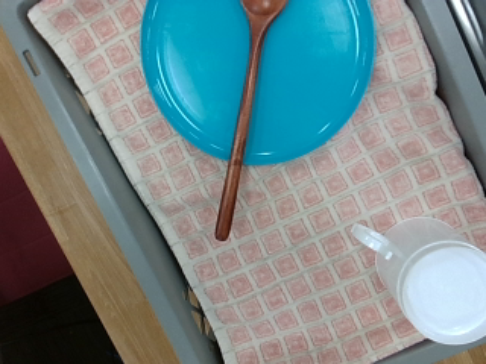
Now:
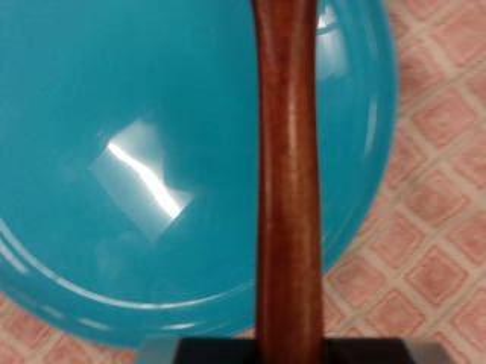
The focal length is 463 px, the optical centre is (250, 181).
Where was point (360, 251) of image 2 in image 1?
[330, 148]
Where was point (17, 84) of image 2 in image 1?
[198, 14]
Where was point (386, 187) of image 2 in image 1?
[351, 123]
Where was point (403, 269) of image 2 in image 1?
[346, 164]
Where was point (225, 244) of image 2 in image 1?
[270, 124]
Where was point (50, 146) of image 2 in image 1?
[204, 50]
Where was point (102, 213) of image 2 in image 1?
[217, 90]
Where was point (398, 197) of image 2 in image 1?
[355, 130]
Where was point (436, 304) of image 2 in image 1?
[355, 182]
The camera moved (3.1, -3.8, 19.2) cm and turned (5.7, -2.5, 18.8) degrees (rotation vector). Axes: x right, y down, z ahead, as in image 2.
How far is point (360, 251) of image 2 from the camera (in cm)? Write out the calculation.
Same point in image 1: (330, 148)
Lens distortion: small
Without the rotation = (330, 148) rotated by (-5.7, 2.5, -18.8) degrees = (343, 166)
Parallax in y = 166 - 251 = -85 px
Pixels from centre = 166 - 181 = -15 px
Depth = (focal length × move down - pixels from centre × move ahead) / parallax = (463 × (-3.8) - (-15) × 19.2) / (-85) = (-1759.4 - (-288)) / (-85) = -1471.4 / (-85) = 17.3 cm
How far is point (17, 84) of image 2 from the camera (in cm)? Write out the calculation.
Same point in image 1: (198, 14)
Lens distortion: small
Without the rotation = (198, 14) rotated by (-5.7, 2.5, -18.8) degrees = (177, 86)
Parallax in x = 177 - 17 = 160 px
Pixels from centre = 177 - 250 = -73 px
Depth = (focal length × move right - pixels from centre × move ahead) / parallax = (463 × 3.1 - (-73) × 19.2) / 160 = (1435.3 - (-1401.6)) / 160 = 2836.9 / 160 = 17.7 cm
